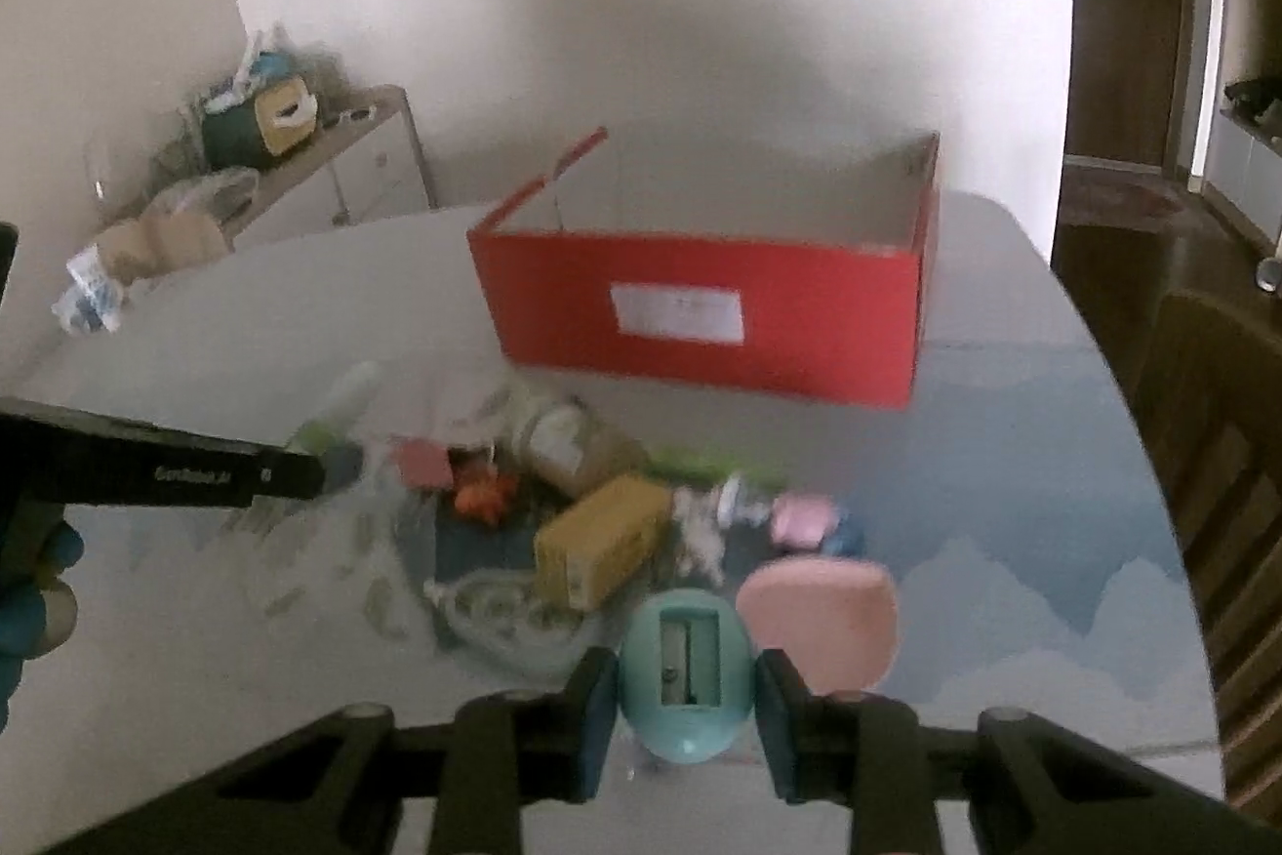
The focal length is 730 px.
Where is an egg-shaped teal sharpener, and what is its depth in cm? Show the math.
Location: (687, 688)
Edge pixels: (688, 588), (688, 764)
Apparent size = 764 - 588 = 176 px
True size ≈ 3.6 cm
Distance from the camera = focal length × true size / apparent size = 730 × 3.6 / 176 = 14.9 cm
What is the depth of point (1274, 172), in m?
1.653
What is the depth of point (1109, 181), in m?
2.259
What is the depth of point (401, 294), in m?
0.600
